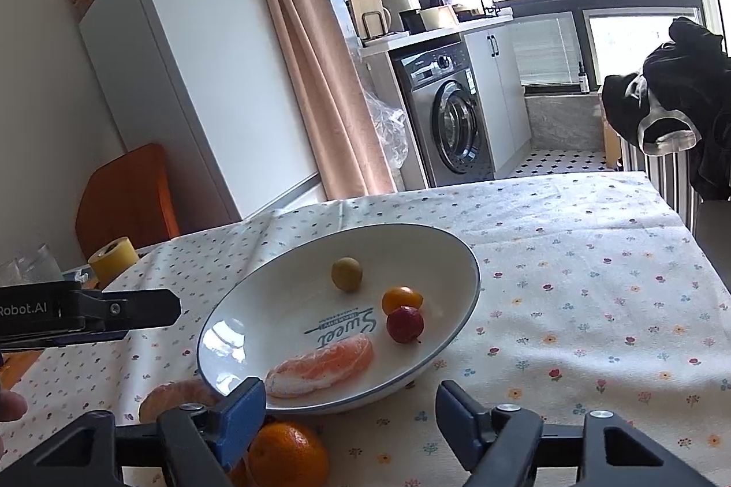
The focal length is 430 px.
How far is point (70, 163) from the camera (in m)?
1.207
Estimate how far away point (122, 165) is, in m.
1.208
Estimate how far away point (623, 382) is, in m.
0.197
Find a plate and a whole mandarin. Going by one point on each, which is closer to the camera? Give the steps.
Plate: at (452, 255), depth ≈ 30.8 cm
Whole mandarin: at (287, 460), depth ≈ 19.8 cm
Compare the depths: 19.8 < 30.8
Closer: whole mandarin
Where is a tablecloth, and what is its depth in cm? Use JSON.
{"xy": [596, 307], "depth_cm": 25.4}
